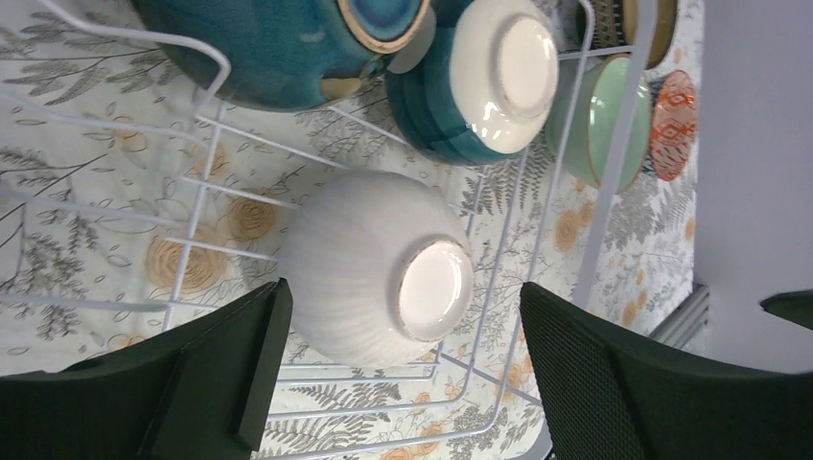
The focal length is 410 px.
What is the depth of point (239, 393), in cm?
10.5
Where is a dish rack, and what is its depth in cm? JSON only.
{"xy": [139, 307], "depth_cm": 21.0}
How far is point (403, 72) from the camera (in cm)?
23.5
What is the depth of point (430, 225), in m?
0.209
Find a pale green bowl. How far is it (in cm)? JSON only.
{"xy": [605, 77], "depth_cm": 34.5}
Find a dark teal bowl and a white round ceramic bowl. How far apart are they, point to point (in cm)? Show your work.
Dark teal bowl: at (306, 48), depth: about 13.9 cm
White round ceramic bowl: at (377, 268), depth: about 19.5 cm
Difference in the image plane: about 8.2 cm
Depth difference = 19.5 - 13.9 = 5.6 cm
Total distance = sqrt(difference in the image plane^2 + depth difference^2) = sqrt(8.2^2 + 5.6^2) = 9.9 cm
